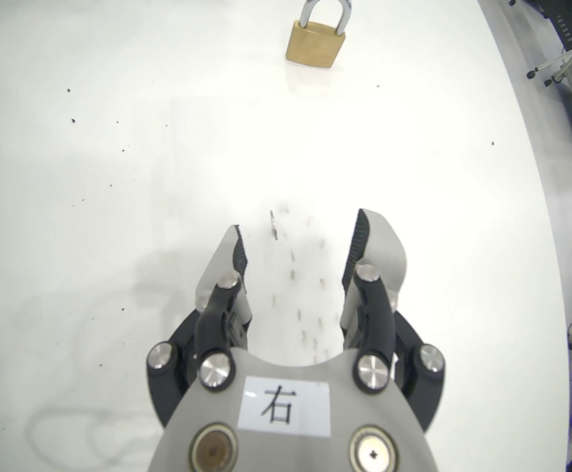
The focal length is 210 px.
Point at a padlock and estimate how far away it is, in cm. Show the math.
Position in the image: (314, 44)
Edges: (293, 24), (345, 36)
Size in pixels = √((345 - 293)² + (36 - 24)²) = 53 px
Actual size ≈ 4.4 cm
Distance = focal length × actual size / size in pixels = 210 × 4.4 / 53 = 17.4 cm
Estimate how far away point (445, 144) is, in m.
0.220
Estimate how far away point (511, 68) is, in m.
0.270
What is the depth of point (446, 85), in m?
0.235
